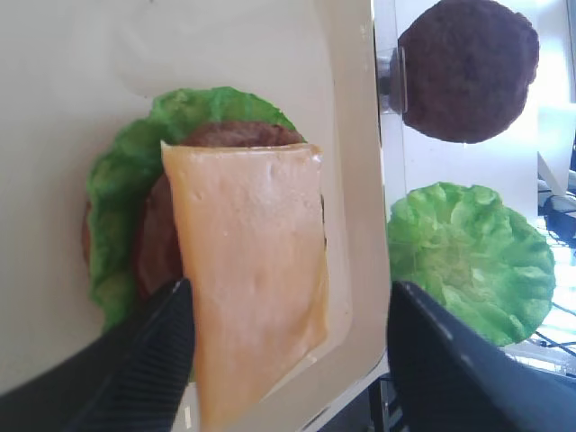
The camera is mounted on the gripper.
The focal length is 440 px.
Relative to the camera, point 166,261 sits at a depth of 5 inches.
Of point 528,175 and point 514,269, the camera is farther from point 528,175.
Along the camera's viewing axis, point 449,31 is 11 inches out.
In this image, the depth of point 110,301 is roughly 6 inches.
